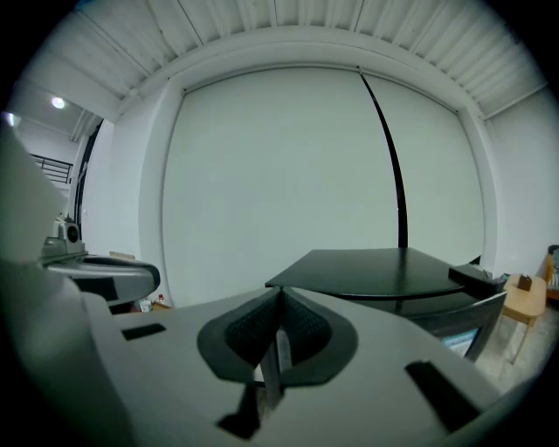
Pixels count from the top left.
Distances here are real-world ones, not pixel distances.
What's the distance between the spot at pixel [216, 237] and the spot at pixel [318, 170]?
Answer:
0.769 m
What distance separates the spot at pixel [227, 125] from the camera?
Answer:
0.799 m
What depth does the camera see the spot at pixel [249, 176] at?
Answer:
0.784 m
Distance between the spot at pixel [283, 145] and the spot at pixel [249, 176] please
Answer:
0.300 m
